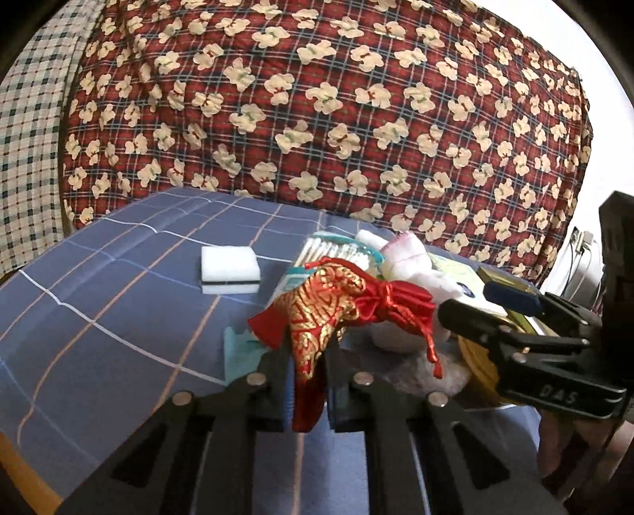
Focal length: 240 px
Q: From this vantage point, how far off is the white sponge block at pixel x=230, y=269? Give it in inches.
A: roughly 8.6 inches
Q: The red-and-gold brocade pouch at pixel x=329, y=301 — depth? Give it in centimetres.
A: roughly 10.7 centimetres
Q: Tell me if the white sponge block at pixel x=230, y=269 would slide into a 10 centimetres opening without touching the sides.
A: yes
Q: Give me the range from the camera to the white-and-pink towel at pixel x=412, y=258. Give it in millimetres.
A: roughly 240 millimetres
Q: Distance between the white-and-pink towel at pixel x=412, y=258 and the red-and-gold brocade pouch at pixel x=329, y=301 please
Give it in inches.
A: roughly 6.7 inches
